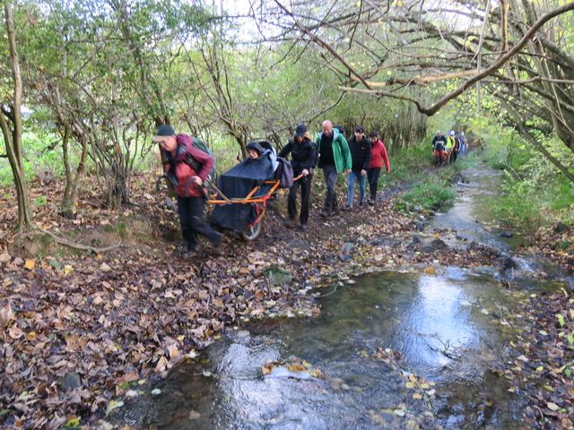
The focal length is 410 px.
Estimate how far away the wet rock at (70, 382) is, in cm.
373.6
